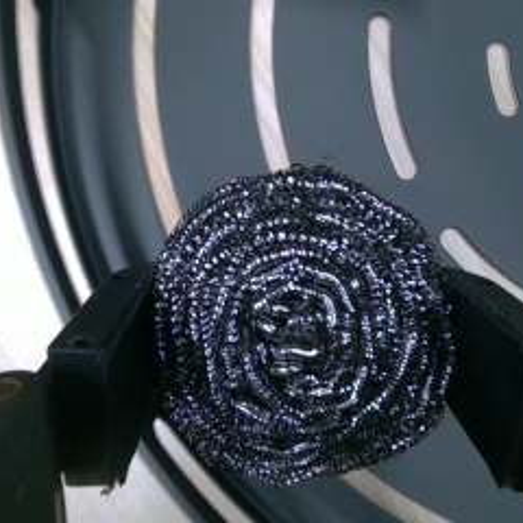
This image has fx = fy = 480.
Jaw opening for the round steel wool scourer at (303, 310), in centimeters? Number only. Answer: 5.2
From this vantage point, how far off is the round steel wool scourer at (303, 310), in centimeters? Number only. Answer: 7.8
